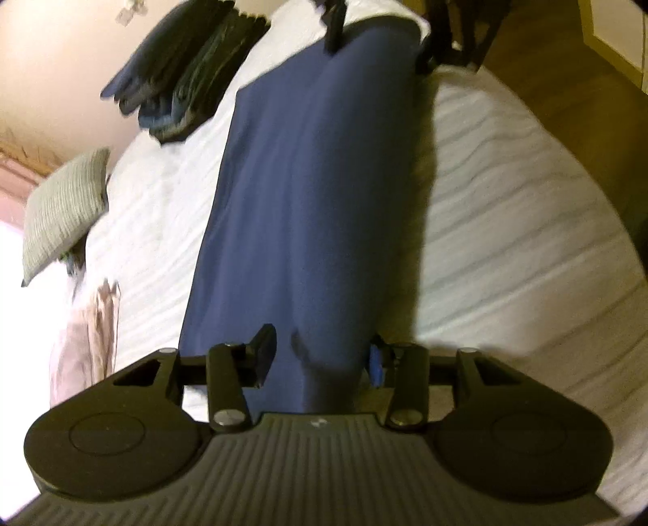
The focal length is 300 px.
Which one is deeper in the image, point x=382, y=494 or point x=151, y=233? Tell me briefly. That's point x=151, y=233.
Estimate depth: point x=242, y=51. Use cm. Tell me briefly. Approximately 45.9 cm.
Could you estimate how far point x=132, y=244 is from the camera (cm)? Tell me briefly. The camera is 44.7 cm from point x=132, y=244.
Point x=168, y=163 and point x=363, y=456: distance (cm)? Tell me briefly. I'd say 57.8 cm.
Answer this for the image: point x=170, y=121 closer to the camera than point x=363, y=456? No
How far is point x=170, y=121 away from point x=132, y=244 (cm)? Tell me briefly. Straight line: 24.3 cm.
